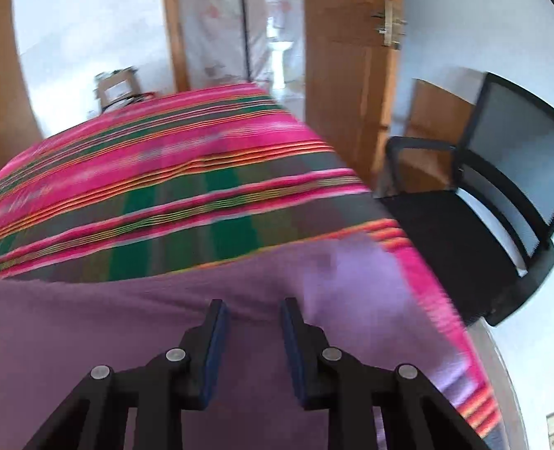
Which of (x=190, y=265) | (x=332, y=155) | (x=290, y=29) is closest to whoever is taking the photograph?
(x=190, y=265)

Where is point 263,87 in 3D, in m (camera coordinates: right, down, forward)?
(-0.075, -0.982, 1.623)

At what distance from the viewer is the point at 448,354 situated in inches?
3.93

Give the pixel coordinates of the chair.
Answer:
(506,206)

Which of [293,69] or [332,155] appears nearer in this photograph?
[332,155]

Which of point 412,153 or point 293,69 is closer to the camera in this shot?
point 412,153

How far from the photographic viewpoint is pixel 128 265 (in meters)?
0.163

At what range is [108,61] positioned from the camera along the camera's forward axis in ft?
3.134

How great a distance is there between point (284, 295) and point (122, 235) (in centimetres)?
14.8

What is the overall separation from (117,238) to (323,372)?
19.2 cm

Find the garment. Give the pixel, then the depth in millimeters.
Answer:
[134,342], 115 millimeters

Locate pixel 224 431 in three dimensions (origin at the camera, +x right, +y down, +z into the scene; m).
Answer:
(-0.021, 0.093, 0.084)

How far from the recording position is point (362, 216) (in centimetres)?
19.8

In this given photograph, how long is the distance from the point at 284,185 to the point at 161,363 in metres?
0.187

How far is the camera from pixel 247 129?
0.333m

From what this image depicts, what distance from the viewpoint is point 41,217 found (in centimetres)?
21.3

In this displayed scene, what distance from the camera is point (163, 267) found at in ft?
0.535

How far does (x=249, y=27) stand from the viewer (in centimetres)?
129.0

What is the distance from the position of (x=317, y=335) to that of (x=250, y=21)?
182.2 cm
